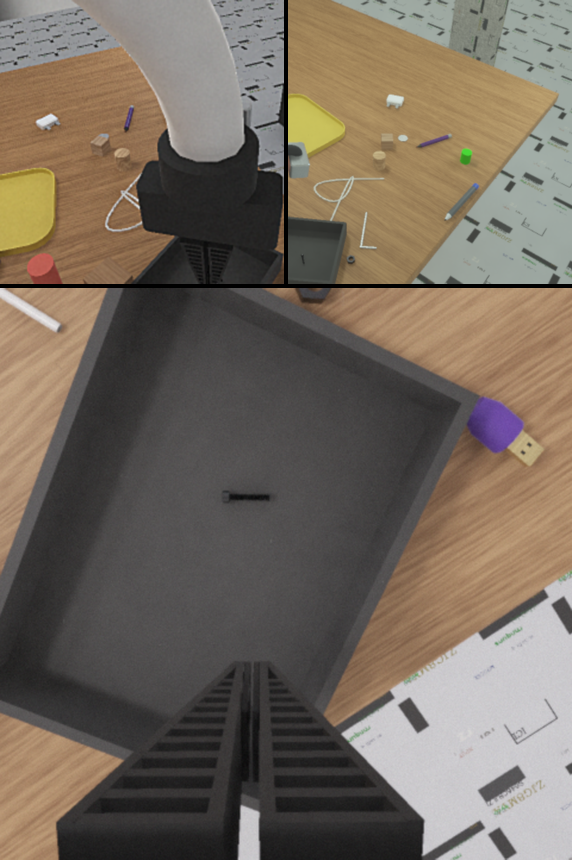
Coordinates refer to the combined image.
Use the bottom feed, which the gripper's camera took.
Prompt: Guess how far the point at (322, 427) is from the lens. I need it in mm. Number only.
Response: 211

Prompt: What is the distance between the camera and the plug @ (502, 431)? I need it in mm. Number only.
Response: 205

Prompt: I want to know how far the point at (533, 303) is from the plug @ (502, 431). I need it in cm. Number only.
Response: 5.0

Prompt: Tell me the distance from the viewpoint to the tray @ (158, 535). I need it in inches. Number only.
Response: 8.4

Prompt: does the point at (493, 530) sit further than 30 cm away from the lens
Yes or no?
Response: no

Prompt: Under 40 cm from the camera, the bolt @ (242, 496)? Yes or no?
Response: yes

